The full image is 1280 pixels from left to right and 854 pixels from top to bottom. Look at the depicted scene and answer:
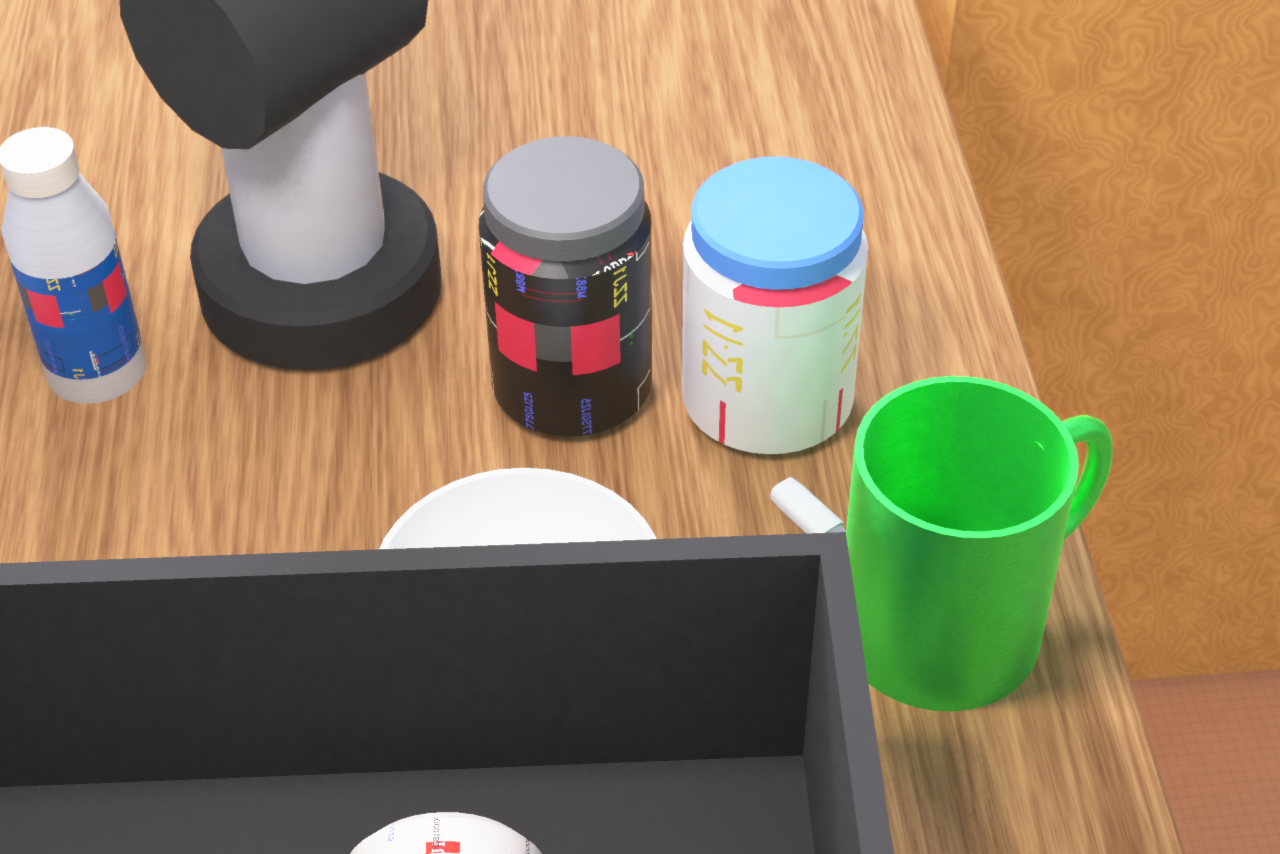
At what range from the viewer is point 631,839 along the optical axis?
74.6 cm

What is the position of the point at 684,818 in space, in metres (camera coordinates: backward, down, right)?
(-0.752, 0.144, 0.016)

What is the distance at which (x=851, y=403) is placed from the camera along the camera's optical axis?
2.918 ft

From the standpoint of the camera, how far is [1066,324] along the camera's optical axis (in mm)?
1530

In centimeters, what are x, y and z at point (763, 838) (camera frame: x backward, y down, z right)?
(-74.5, 15.1, 4.5)

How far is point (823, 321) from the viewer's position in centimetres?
82.6

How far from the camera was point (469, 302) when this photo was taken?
3.124 ft

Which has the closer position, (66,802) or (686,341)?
(66,802)

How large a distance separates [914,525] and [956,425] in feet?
0.258

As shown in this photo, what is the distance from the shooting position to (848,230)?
2.675 ft

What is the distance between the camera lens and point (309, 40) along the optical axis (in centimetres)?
80.7

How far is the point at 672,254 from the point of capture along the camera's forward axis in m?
0.975

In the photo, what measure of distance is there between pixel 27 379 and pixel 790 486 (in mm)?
348

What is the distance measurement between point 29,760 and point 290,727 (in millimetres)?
99

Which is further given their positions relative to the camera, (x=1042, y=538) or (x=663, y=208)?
(x=663, y=208)

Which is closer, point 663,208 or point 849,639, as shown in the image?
point 849,639

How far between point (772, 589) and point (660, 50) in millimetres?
469
